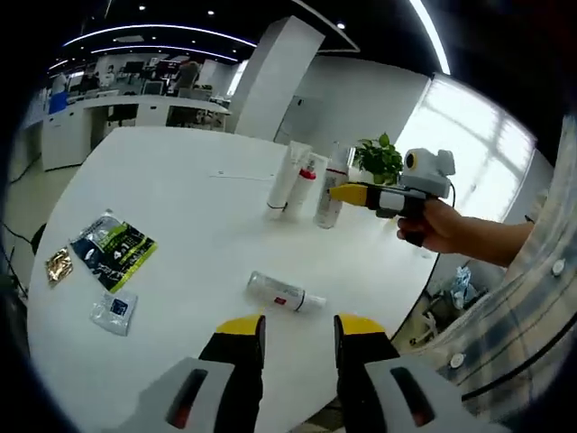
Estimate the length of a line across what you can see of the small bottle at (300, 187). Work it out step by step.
True span ≈ 14.7 cm
Edges: (287, 216), (314, 160)
Apparent span = √((314 - 287)² + (216 - 160)²) = 62 px
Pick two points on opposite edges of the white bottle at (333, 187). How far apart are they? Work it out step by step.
True span ≈ 11.5 cm
Edges: (324, 227), (343, 146)
Apparent span = √((343 - 324)² + (227 - 146)²) = 83 px
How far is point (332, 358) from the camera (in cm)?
22.2
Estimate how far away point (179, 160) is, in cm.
48.7
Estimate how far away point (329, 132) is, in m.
2.757
